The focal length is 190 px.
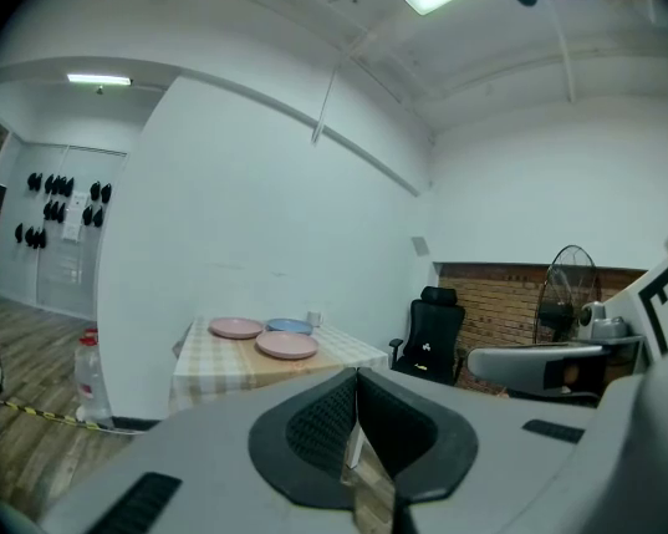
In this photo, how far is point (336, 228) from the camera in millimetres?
1362

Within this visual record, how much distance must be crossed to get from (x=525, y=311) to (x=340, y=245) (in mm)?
1734

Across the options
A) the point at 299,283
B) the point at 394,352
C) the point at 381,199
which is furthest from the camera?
the point at 381,199

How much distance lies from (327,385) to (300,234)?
3.883 ft

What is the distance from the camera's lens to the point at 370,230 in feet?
5.073

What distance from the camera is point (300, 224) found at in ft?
3.979

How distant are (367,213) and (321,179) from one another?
18.77 inches

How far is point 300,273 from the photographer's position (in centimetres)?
121.6

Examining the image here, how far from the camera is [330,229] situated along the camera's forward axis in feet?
4.390

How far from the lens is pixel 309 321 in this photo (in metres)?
1.124

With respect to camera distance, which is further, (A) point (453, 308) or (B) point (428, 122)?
(B) point (428, 122)

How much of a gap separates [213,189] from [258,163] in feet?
1.018

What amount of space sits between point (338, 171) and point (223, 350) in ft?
4.471

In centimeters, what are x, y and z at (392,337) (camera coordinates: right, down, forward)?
(57.9, 71.1, 173.6)

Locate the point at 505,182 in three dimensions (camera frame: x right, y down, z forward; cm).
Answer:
(161.4, -85.0, 130.5)

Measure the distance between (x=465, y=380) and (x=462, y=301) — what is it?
0.816m

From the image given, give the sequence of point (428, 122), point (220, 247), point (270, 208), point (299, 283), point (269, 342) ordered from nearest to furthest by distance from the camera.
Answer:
1. point (269, 342)
2. point (220, 247)
3. point (270, 208)
4. point (299, 283)
5. point (428, 122)

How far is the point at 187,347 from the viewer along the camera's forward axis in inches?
20.82

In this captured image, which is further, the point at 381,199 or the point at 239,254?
the point at 381,199

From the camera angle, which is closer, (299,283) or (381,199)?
(299,283)

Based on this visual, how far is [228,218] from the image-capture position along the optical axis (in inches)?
38.44

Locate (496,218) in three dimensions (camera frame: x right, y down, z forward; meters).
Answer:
(1.482, -0.475, 1.348)

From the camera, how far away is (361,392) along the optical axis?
0.306ft
